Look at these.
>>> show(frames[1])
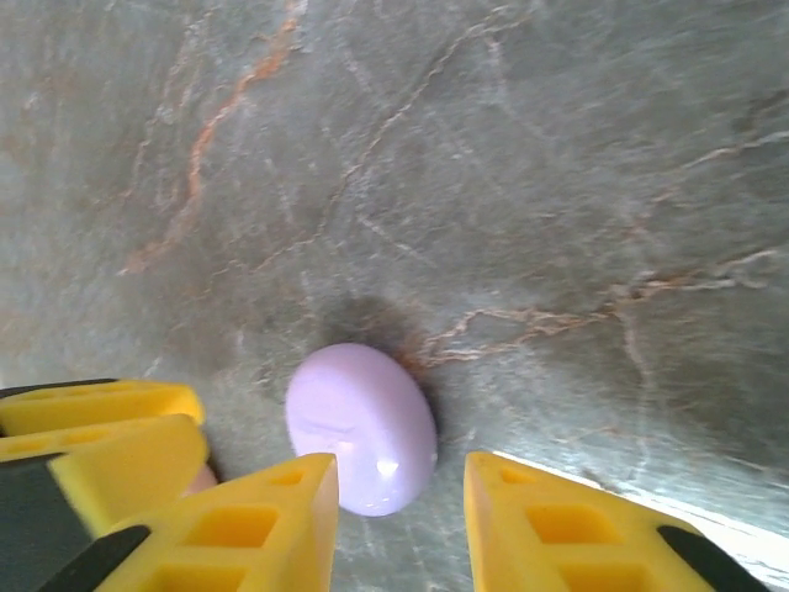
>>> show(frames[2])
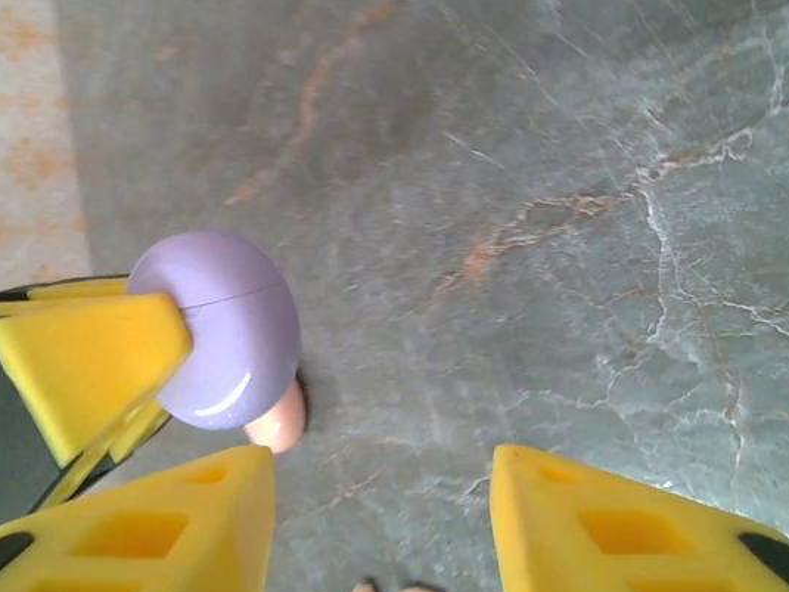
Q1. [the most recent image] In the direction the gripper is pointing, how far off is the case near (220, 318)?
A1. 42 mm

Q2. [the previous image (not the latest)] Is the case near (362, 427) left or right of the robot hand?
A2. Left

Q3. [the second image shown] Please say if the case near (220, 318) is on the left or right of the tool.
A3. Left

